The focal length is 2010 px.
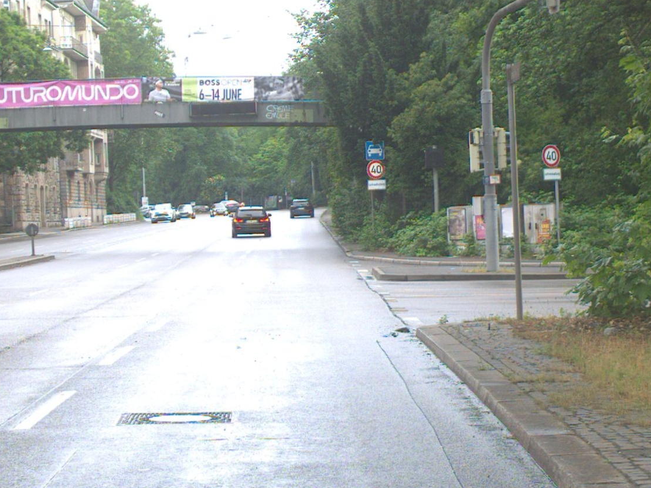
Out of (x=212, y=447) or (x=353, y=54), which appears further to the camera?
(x=353, y=54)

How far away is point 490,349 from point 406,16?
1789 inches

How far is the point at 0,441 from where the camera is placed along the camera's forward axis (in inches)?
522

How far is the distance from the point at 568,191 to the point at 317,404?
3917cm

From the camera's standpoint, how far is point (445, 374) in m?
17.8

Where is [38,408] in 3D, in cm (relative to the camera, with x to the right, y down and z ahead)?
(-224, 128, 1562)

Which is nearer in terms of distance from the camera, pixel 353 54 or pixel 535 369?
pixel 535 369

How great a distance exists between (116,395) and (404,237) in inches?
1780

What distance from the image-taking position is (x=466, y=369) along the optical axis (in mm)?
18665

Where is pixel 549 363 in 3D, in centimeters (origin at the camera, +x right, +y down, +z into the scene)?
(198, 105, 1779)

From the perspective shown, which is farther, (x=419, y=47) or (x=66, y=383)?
(x=419, y=47)

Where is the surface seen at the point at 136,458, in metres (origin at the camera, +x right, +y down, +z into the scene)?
(-1.18, 1.33, 12.52)

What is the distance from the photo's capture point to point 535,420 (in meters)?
13.3

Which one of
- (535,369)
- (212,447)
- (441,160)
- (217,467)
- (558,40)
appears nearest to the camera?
(217,467)

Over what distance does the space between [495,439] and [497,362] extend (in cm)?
480

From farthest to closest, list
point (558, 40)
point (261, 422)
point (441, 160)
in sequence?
point (441, 160), point (558, 40), point (261, 422)

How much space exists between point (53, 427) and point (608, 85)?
55.7 metres

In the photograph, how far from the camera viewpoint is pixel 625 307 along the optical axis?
74.6ft

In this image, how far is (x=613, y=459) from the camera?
1113 cm

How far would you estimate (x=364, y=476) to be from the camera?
1156 centimetres

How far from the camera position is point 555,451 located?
1159 cm

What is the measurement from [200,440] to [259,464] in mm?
1315

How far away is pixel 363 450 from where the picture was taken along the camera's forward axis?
12.5 meters
